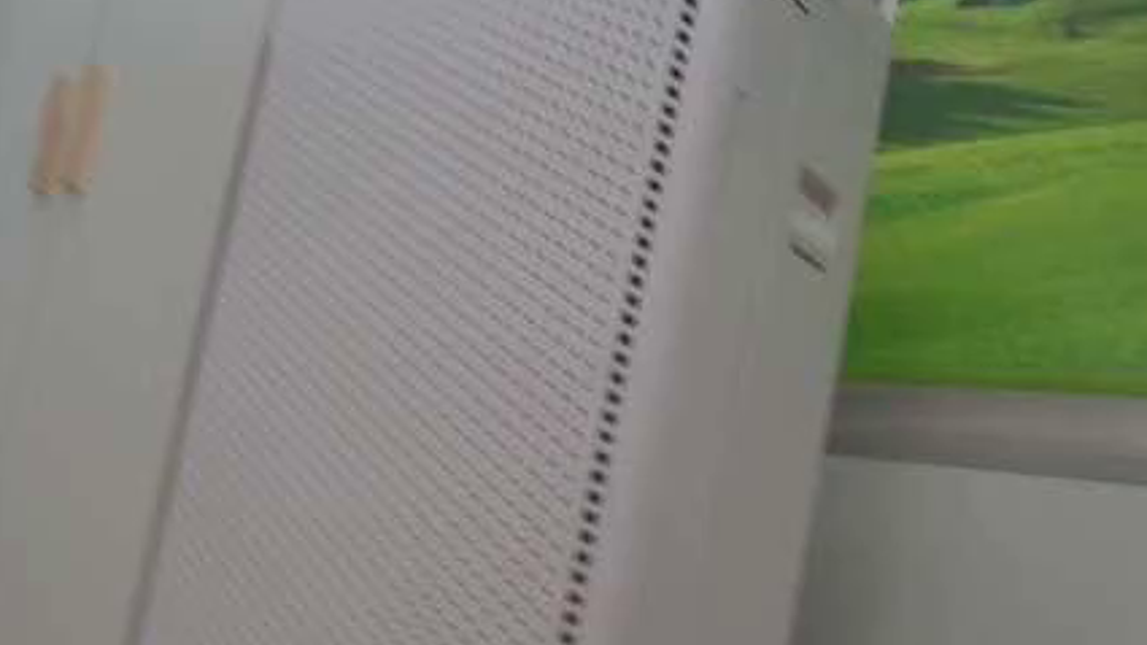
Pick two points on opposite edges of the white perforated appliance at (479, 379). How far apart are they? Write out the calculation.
Real size ≈ 60.4 cm
Endpoints: (205, 333), (822, 437)
Size in pixels = sqrt((822 - 205)^2 + (437 - 333)^2) = 626 px
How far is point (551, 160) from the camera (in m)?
0.797
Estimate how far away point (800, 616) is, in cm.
119.1
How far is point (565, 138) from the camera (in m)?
0.793
